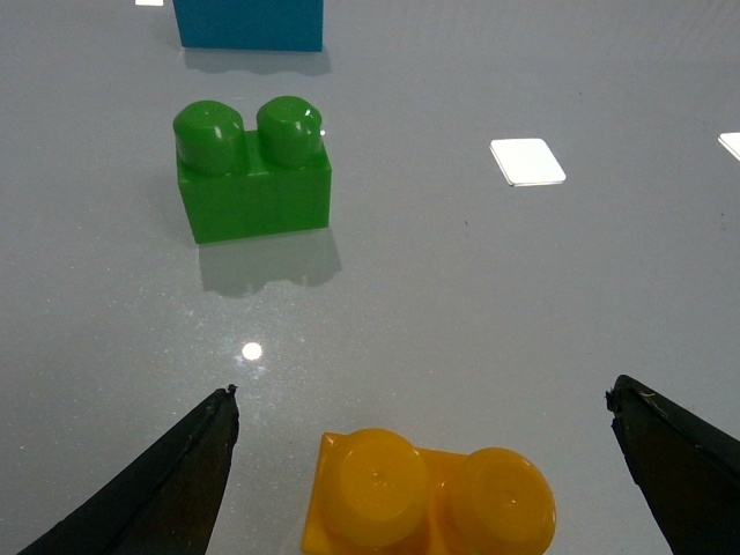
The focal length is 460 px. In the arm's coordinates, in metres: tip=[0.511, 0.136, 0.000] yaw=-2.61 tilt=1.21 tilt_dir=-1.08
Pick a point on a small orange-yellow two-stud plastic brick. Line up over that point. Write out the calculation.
Small orange-yellow two-stud plastic brick: at (429, 498)
Spot straight below the gripper: (391, 421)
Gap right in the image ≈ 0.010 m
Gap up in the image ≈ -0.016 m
Image right, in the arm's axes = (cos(yaw), sin(yaw)) = (cos(-2.61), sin(-2.61)) = (-0.862, -0.507)
Image up, in the arm's axes = (-sin(yaw), cos(yaw)) = (0.507, -0.862)
Move = gap right * image right + gap up * image up = 0.010 * (-0.862, -0.507) + (-0.016) * (0.507, -0.862) = (-0.017, 0.009) m
New position = tip + move = (0.511, 0.136) + (-0.017, 0.009) = (0.494, 0.145) m
Distance to move = sqrt((-0.017)^2 + 0.009^2) = 0.019 m
Lined up before moving (within 0.02 m)? 0.019 < 0.02, so yes
